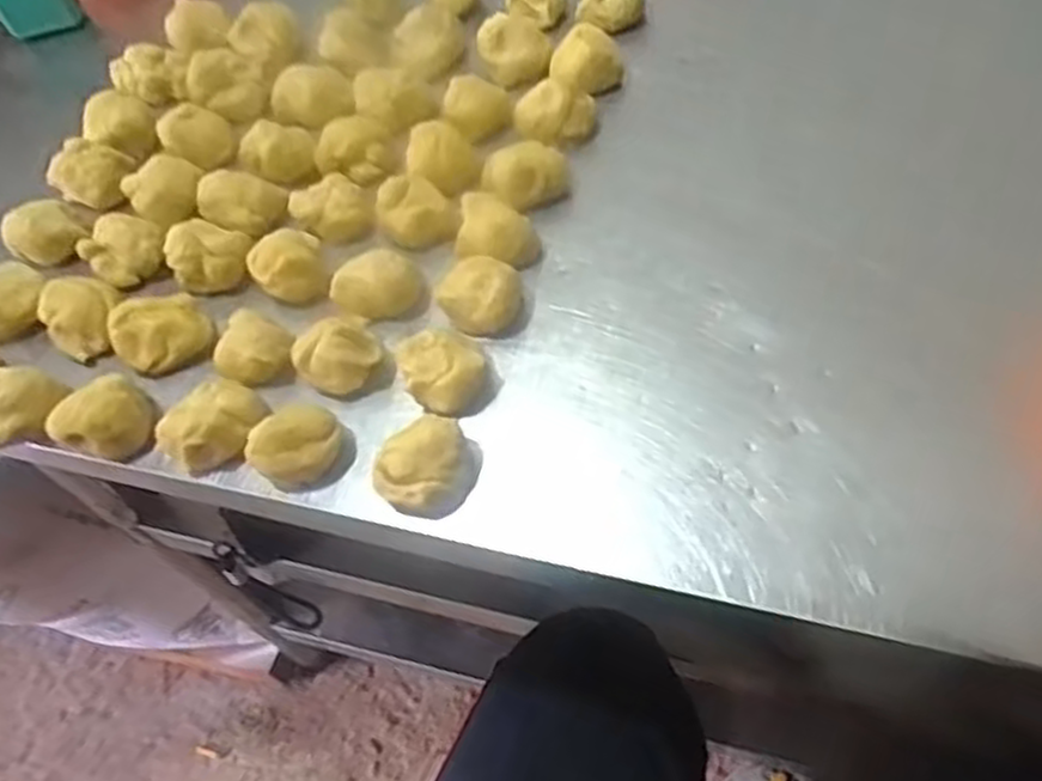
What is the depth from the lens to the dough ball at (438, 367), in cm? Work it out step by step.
Opposite edges: (397, 373), (493, 373)
Real size across the line of sight: about 4.7 cm
Size in pixels = 493 - 397 = 96 px
Focal length: about 900 px
Distance = focal length * real size / size in pixels = 900 * 4.7 / 96 = 44.1 cm
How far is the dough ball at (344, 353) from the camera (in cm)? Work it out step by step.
Opposite edges: (291, 357), (386, 357)
Real size across the line of sight: about 4.7 cm
Size in pixels = 386 - 291 = 95 px
Distance = focal length * real size / size in pixels = 900 * 4.7 / 95 = 44.5 cm
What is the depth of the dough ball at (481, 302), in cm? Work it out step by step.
Opposite edges: (435, 296), (526, 296)
Real size across the line of sight: about 4.7 cm
Size in pixels = 526 - 435 = 91 px
Distance = focal length * real size / size in pixels = 900 * 4.7 / 91 = 46.5 cm
